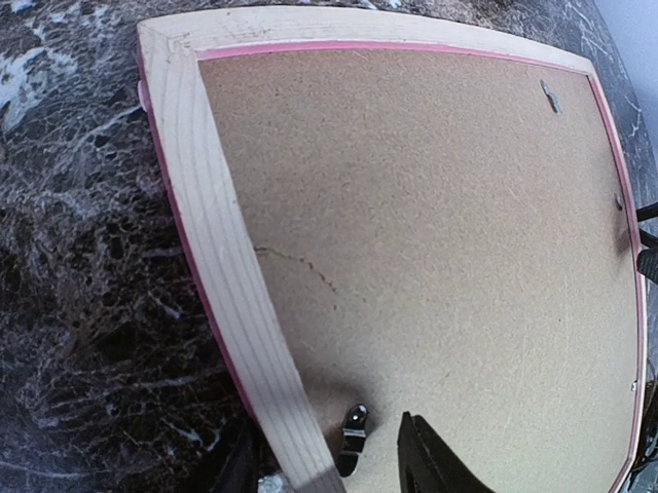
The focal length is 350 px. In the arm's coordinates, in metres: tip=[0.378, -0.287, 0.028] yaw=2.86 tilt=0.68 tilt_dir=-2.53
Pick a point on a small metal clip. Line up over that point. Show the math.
Small metal clip: pixel (353, 446)
Spot straight below the gripper: (323, 430)
Offset right in the picture: about 0.012 m
Offset up in the picture: about -0.010 m
Picture right, in the arm's axes = (cos(yaw), sin(yaw)) = (cos(2.86), sin(2.86)) = (-0.961, 0.278)
Picture up, in the arm's axes = (-sin(yaw), cos(yaw)) = (-0.278, -0.961)
Move = offset right * picture right + offset up * picture up = 0.012 * (-0.961, 0.278) + (-0.010) * (-0.278, -0.961) = (-0.009, 0.013) m
Target = tip + move = (0.378, -0.287) + (-0.009, 0.013) = (0.369, -0.274) m
Distance to move = sqrt((-0.009)^2 + 0.013^2) = 0.016 m
Lined up to begin with (within 0.02 m)? 0.016 < 0.02, so yes
